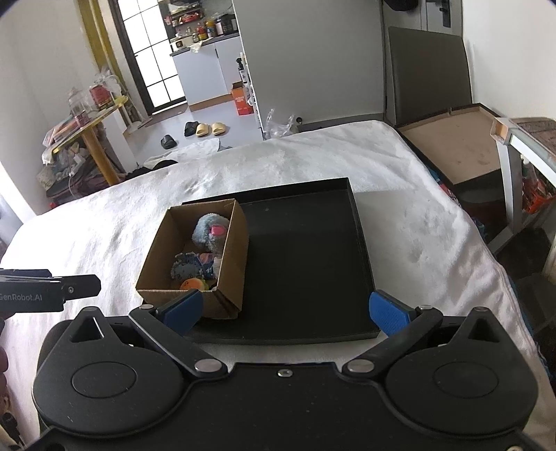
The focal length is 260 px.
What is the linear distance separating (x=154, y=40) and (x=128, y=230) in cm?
294.9

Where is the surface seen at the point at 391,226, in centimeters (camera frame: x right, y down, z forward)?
(20.7, -0.4, 47.2)

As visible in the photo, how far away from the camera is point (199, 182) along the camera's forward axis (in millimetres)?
719

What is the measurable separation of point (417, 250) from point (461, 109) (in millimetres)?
653

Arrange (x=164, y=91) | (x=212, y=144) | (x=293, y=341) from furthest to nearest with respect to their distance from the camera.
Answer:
1. (x=164, y=91)
2. (x=212, y=144)
3. (x=293, y=341)

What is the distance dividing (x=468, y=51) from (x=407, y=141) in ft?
1.932

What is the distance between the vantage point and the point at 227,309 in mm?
363

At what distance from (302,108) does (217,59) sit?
136.3 centimetres

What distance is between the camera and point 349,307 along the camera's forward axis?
380mm

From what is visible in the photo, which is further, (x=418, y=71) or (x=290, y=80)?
(x=290, y=80)

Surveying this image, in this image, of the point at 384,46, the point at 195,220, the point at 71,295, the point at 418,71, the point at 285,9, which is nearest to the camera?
the point at 71,295

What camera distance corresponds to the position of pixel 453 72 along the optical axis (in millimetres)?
690

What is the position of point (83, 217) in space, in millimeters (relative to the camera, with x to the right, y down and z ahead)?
(-742, -42, 740)

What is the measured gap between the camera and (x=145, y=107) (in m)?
2.750

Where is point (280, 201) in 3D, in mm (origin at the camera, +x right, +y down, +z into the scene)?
(-10, -60, 575)

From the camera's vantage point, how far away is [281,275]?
44.4cm

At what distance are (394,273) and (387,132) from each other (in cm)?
49.2

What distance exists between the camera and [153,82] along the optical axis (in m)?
2.573

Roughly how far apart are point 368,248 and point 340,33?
1.491 m

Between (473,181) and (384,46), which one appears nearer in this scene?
(473,181)

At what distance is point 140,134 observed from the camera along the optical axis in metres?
2.488

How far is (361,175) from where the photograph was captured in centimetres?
59.7

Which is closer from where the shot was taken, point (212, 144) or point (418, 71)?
point (418, 71)
